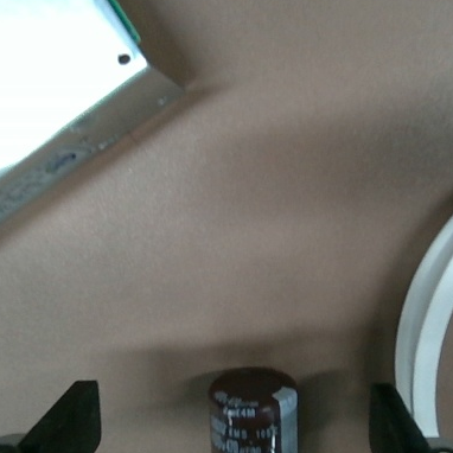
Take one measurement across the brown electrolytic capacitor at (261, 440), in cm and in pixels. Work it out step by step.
Physical span ≈ 2.8 cm
Edge pixels: (211, 441), (297, 440)
Apparent span = sqrt((297 - 211)^2 + (441 - 440)^2) = 86 px
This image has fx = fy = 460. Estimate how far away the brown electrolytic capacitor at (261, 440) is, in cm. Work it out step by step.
Depth = focal length * physical span / apparent span = 460 * 2.8 / 86 = 15.0 cm
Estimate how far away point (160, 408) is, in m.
0.174
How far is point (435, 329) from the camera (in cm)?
13.7
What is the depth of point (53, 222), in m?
0.166
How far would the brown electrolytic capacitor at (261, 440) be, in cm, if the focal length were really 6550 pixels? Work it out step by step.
Depth = focal length * physical span / apparent span = 6550 * 2.8 / 86 = 213.3 cm
